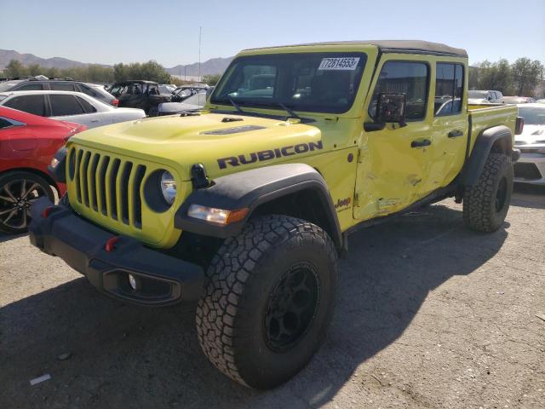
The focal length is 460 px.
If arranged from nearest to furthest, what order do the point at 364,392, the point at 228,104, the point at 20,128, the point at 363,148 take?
the point at 364,392, the point at 363,148, the point at 228,104, the point at 20,128

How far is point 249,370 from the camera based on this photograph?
94.0 inches

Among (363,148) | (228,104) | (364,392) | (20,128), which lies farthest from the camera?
(20,128)

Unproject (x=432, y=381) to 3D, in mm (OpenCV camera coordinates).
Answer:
(940, 1040, 2699)

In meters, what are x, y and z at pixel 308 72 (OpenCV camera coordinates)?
(0.28, -1.03, 3.59)

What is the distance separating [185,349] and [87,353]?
61cm

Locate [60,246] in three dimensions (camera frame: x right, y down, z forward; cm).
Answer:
(-124, 25, 269)

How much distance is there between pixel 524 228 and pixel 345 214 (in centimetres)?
341

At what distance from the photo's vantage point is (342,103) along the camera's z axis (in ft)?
10.9

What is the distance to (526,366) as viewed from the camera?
286 cm

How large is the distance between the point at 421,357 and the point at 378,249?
6.18 ft

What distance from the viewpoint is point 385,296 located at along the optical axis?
147 inches

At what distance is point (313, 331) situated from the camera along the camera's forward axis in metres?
2.75

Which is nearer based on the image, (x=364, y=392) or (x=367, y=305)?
(x=364, y=392)

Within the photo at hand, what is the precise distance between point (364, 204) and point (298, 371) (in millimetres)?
1371

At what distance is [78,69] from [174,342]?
71.0 m

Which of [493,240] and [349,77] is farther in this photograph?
[493,240]

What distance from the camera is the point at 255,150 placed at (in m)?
2.67

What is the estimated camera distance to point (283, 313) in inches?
103

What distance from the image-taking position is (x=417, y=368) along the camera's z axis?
9.22 ft

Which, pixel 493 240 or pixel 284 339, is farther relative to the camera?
pixel 493 240

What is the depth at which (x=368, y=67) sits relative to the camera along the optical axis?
132 inches

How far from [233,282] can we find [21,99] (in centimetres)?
657
